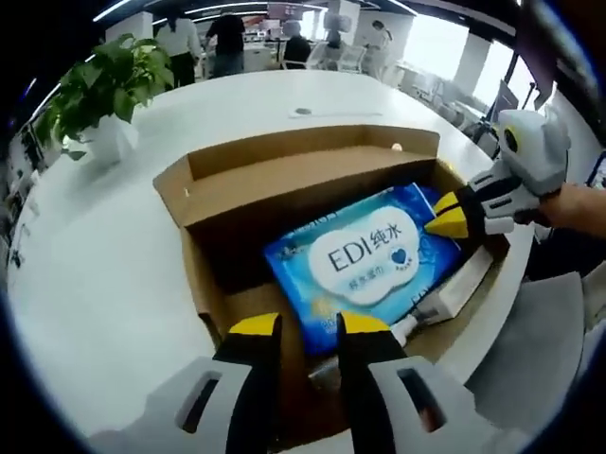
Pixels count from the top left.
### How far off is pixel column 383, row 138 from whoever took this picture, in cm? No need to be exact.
30

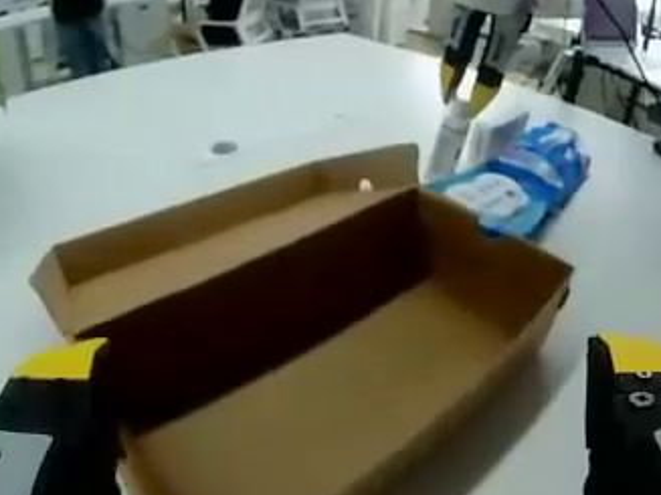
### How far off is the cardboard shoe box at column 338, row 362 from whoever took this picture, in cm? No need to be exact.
32

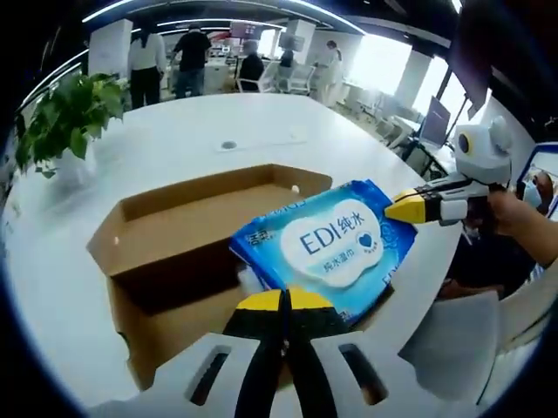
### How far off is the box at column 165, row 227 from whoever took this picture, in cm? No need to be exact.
22

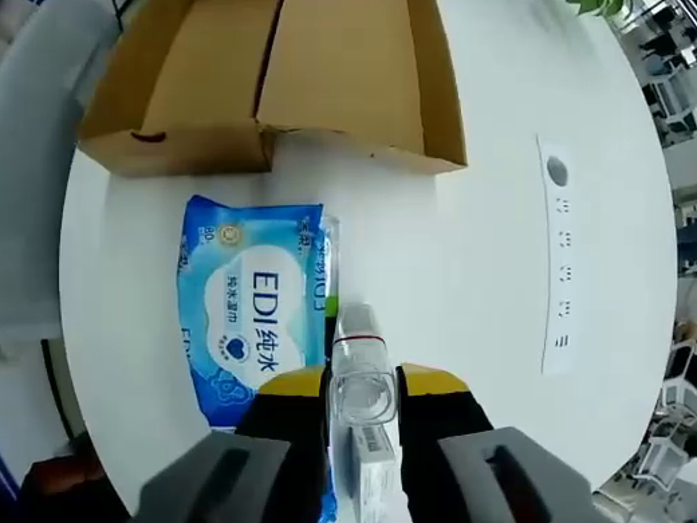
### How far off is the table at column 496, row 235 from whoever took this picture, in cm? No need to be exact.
25

